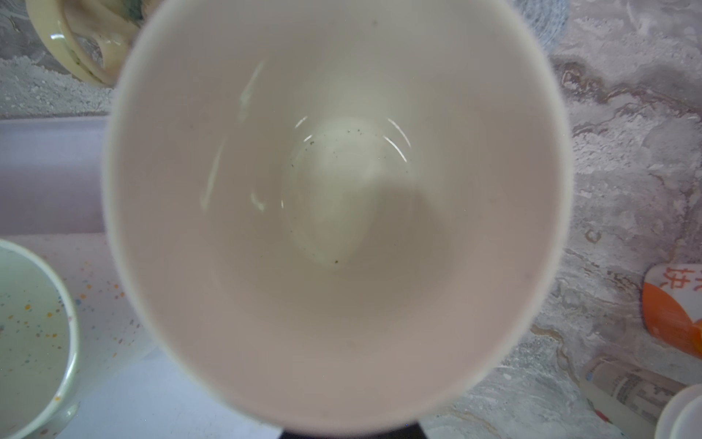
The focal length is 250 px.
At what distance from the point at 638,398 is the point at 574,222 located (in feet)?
0.413

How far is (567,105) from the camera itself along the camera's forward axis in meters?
0.229

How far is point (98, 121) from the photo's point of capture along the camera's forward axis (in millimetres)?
204

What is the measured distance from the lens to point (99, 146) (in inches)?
8.18

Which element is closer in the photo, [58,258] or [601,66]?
[58,258]

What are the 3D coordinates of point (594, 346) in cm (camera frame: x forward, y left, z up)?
(22.0, -21.7, -11.0)

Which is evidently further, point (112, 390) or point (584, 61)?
point (584, 61)

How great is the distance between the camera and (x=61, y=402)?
113mm

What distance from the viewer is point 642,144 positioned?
0.230 m

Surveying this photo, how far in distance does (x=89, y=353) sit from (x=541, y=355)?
31.5cm

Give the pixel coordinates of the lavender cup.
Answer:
[342, 190]

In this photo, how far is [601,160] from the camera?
22.8 centimetres

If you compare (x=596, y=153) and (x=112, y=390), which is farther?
(x=596, y=153)

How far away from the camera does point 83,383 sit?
12.0 centimetres

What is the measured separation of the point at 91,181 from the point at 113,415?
7.05 inches

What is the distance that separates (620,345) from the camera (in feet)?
0.723

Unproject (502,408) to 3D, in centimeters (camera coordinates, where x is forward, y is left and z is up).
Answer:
(21.4, -13.2, -15.6)

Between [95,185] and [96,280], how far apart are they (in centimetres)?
12.6
